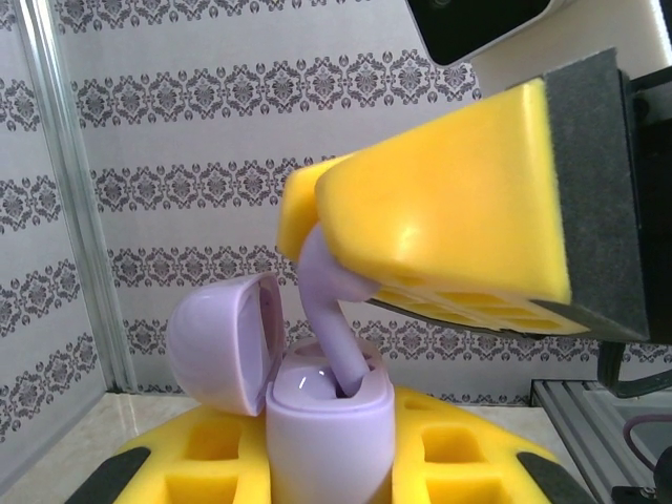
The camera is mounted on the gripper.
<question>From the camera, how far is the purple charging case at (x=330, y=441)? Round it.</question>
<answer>0.06 m</answer>
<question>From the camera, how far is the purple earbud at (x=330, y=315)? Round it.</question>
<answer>0.07 m</answer>
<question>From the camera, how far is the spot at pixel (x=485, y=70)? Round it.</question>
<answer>0.13 m</answer>
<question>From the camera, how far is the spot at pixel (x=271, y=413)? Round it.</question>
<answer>0.06 m</answer>
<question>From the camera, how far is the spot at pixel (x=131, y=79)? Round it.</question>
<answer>0.61 m</answer>
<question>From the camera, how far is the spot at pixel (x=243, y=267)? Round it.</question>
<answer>0.68 m</answer>
